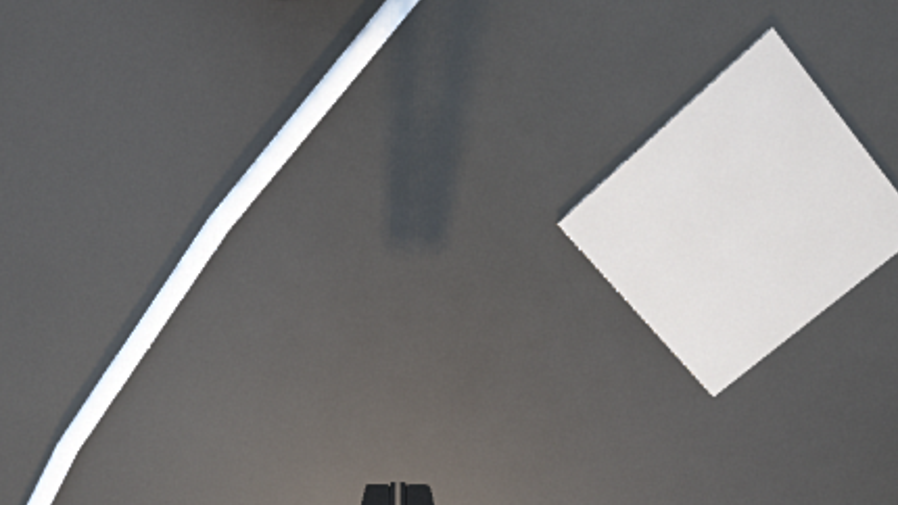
- Relative to the gripper, how far over to the left or right is the tile in m? Positive means right.
= 0.081
- Left or right of the gripper: the point at (706, 407)?
= right
- Give the along-axis distance from the fingertip plane to the tile. [m]
= 0.030
- What vertical jog, in the tool frame, puts the fingertips in line with the tile in m? Count up as positive.
= 0.058
- Forward gap along the gripper's pointing direction between gripper tips and the point at (706, 407) in m?
= 0.032
